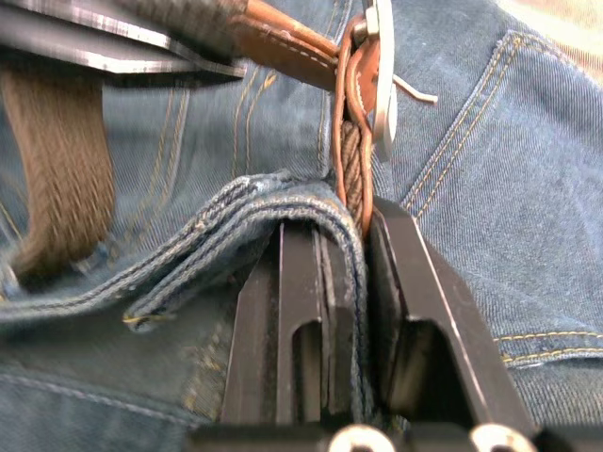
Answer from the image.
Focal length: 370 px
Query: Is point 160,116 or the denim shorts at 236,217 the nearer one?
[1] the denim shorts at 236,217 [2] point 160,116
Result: 1
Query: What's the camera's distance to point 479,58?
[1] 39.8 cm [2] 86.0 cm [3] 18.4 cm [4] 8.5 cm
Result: 3
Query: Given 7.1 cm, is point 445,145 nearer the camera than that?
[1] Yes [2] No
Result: 2
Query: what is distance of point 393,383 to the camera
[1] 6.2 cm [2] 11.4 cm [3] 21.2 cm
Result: 1
